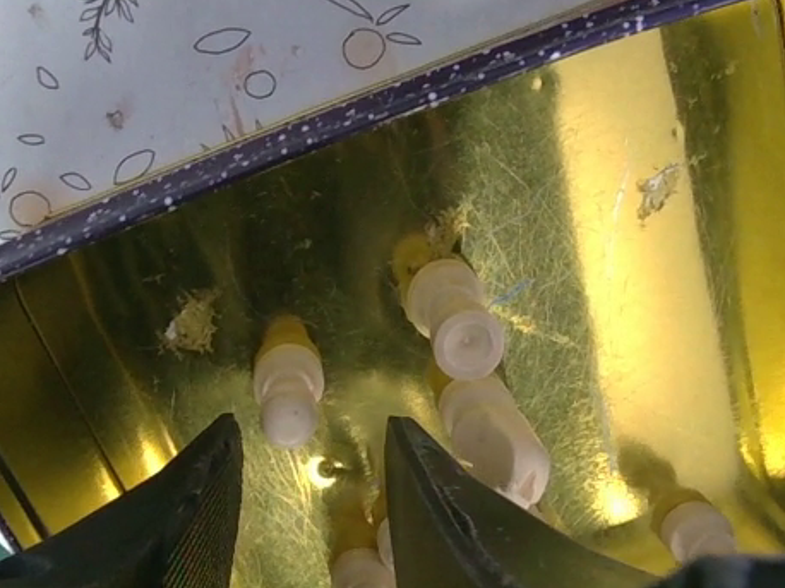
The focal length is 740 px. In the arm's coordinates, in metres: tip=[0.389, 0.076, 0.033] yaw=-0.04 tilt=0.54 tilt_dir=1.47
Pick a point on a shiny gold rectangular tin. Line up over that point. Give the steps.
Shiny gold rectangular tin: pixel (719, 196)
Spot straight below the gripper: (314, 433)
Gap right in the picture: about 0.088 m
Gap up in the picture: about 0.044 m
Picture right, in the arm's axes = (cos(yaw), sin(yaw)) = (cos(-0.04), sin(-0.04)) = (0.999, -0.040)
Picture up, in the arm's axes = (-sin(yaw), cos(yaw)) = (0.040, 0.999)
Move = gap right * picture right + gap up * picture up = 0.088 * (0.999, -0.040) + 0.044 * (0.040, 0.999) = (0.090, 0.040) m
Goal = tip + move = (0.389, 0.076) + (0.090, 0.040) = (0.479, 0.116) m
Length of the move = sqrt(0.090^2 + 0.040^2) = 0.098 m
Already lined up (within 0.02 m)? 0.098 >= 0.02, so no
